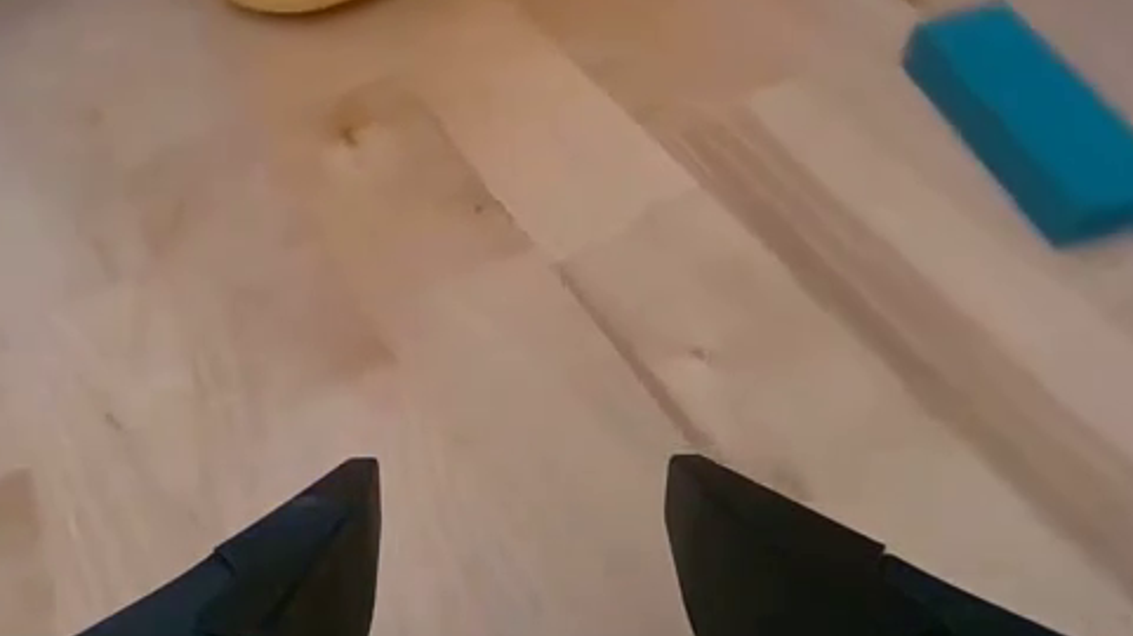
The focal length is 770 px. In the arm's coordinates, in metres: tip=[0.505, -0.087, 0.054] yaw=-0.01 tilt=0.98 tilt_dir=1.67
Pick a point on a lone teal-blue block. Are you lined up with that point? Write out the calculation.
Lone teal-blue block: at (1042, 118)
Spot straight below the gripper: (549, 615)
Error right in the picture ≈ 0.125 m
Error up in the picture ≈ 0.105 m
Picture right, in the arm's axes = (cos(yaw), sin(yaw)) = (cos(-0.01), sin(-0.01)) = (1.000, -0.010)
Picture up, in the arm's axes = (-sin(yaw), cos(yaw)) = (0.010, 1.000)
Move = error right · picture right + error up · picture up = 0.125 · (1.000, -0.010) + 0.105 · (0.010, 1.000) = (0.126, 0.104) m
Goal = tip + move = (0.505, -0.087) + (0.126, 0.104) = (0.631, 0.017) m
Distance to move = √(0.126² + 0.104²) = 0.163 m
Lined up (within 0.02 m)? 0.163 ≥ 0.02, so no
